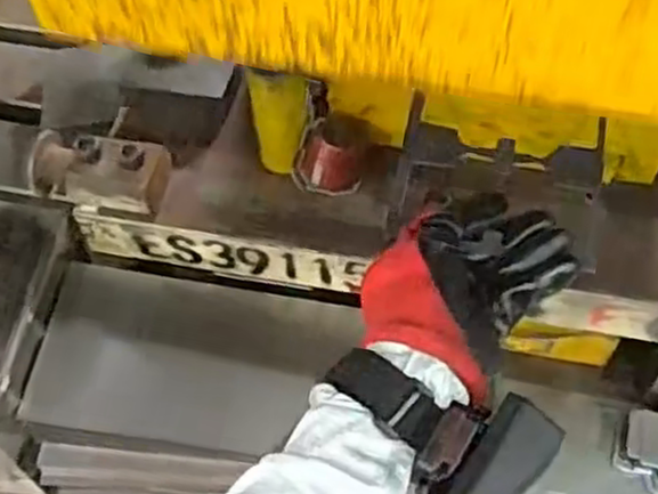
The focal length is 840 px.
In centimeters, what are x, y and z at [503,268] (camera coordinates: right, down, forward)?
(9.6, 1.2, 46.1)

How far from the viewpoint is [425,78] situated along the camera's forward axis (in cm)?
25.3

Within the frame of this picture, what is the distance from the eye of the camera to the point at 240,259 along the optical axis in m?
0.611

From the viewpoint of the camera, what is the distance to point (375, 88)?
1.950 ft

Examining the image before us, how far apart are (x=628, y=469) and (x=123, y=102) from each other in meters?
0.463

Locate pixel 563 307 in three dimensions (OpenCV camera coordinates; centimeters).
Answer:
(16.0, 4.1, 56.3)

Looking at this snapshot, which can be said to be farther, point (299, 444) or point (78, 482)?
point (78, 482)

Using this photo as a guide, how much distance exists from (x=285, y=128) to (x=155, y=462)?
251 millimetres

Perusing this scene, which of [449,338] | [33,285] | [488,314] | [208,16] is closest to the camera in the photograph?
[208,16]

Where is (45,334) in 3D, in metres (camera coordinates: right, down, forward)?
(-0.193, 0.060, 0.585)

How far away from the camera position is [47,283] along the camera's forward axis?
586 mm

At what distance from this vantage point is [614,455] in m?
0.611

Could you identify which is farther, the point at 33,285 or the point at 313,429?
the point at 33,285

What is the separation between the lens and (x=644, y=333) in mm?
578

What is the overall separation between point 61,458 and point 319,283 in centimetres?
21.1

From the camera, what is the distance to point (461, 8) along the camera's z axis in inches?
9.06

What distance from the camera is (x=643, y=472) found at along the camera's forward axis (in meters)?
0.595

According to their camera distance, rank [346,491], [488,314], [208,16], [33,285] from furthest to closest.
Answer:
1. [33,285]
2. [488,314]
3. [346,491]
4. [208,16]

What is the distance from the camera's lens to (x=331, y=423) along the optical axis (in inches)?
14.48

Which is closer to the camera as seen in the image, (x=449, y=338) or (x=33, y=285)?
(x=449, y=338)

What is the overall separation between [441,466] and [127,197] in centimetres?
32.4

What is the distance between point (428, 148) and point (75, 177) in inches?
9.75

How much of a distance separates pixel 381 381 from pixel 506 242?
140 millimetres
